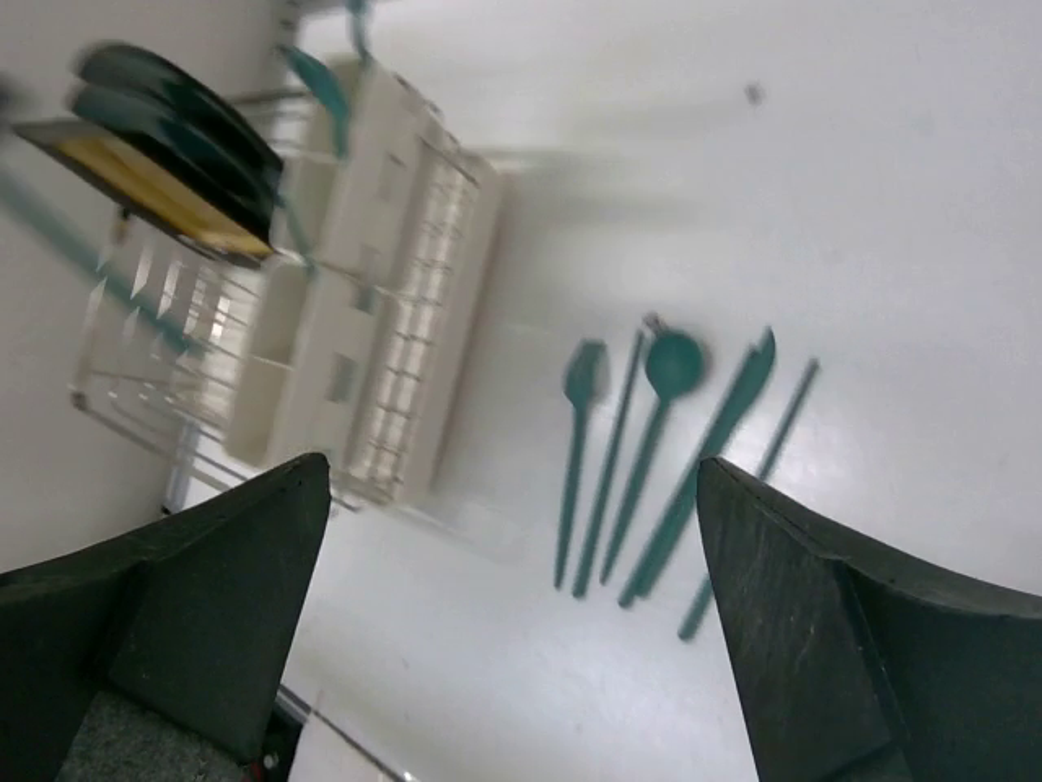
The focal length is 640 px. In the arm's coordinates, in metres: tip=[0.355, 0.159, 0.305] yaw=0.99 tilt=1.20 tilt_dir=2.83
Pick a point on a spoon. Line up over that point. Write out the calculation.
Spoon: at (674, 362)
Going straight down, the gripper lands at: (797, 515)
Gap right in the image ≈ -0.063 m
Gap up in the image ≈ 0.099 m
Image right, in the arm's axes = (cos(yaw), sin(yaw)) = (cos(0.99), sin(0.99)) = (0.549, 0.836)
Image up, in the arm's axes = (-sin(yaw), cos(yaw)) = (-0.836, 0.549)
Move = gap right · image right + gap up · image up = -0.063 · (0.549, 0.836) + 0.099 · (-0.836, 0.549) = (-0.117, 0.002) m
Goal = tip + move = (0.355, 0.159) + (-0.117, 0.002) = (0.238, 0.161) m
Length of the move = √((-0.117)² + 0.002²) = 0.117 m
Lined up already (within 0.02 m)? 0.117 ≥ 0.02, so no
